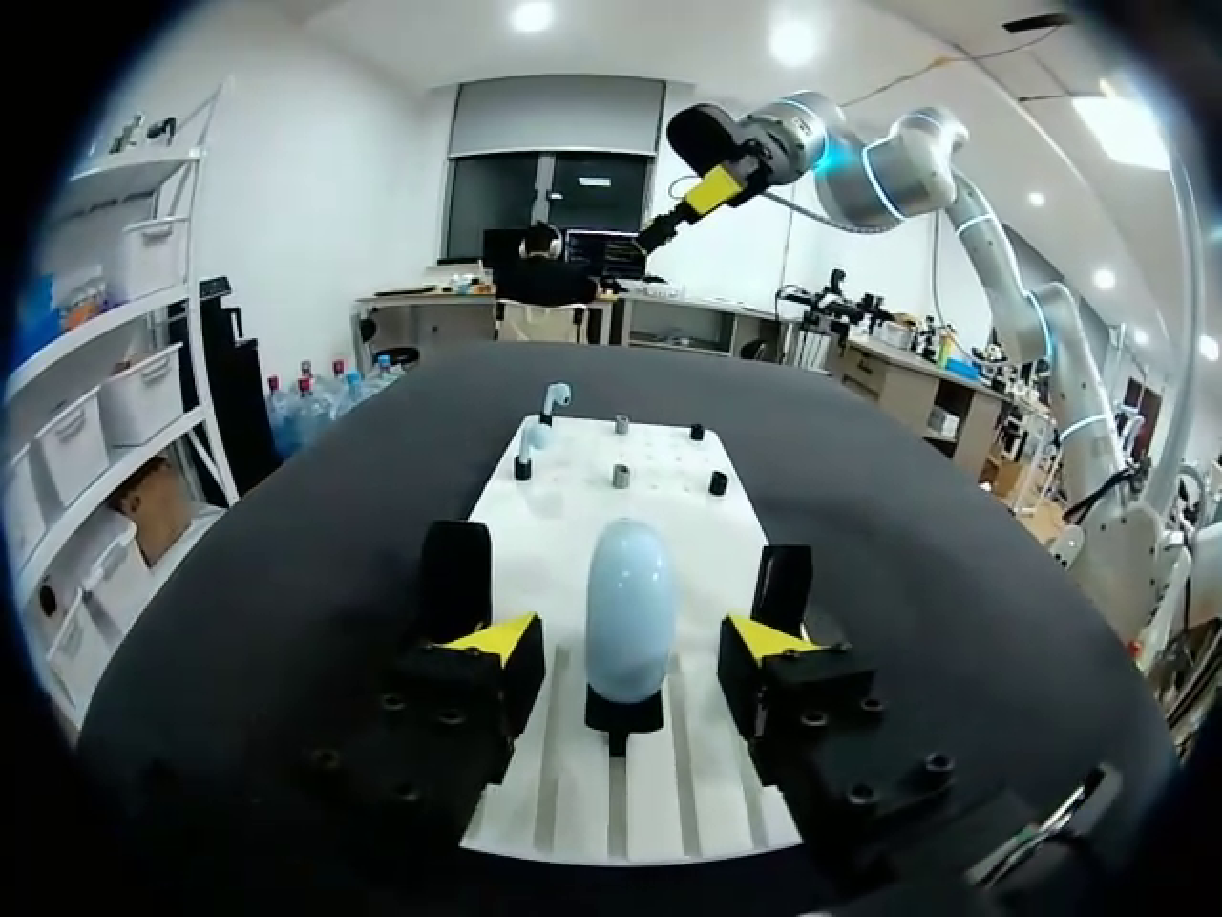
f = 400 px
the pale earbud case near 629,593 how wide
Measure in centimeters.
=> 2.3 centimeters, roughly.
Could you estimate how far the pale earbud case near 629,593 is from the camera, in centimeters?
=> About 9.4 centimeters from the camera.
